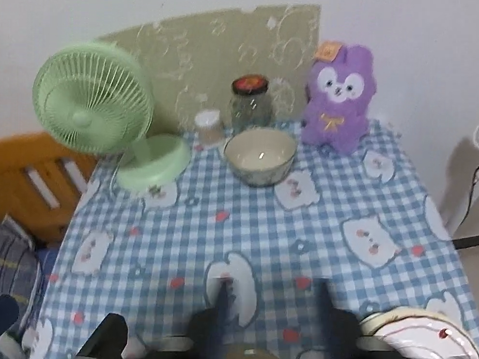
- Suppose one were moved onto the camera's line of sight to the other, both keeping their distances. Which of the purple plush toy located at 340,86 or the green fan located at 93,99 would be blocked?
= the purple plush toy
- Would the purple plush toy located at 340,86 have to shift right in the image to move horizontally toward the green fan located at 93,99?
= no
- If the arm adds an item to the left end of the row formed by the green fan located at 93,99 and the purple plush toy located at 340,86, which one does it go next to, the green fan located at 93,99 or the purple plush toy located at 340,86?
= the green fan
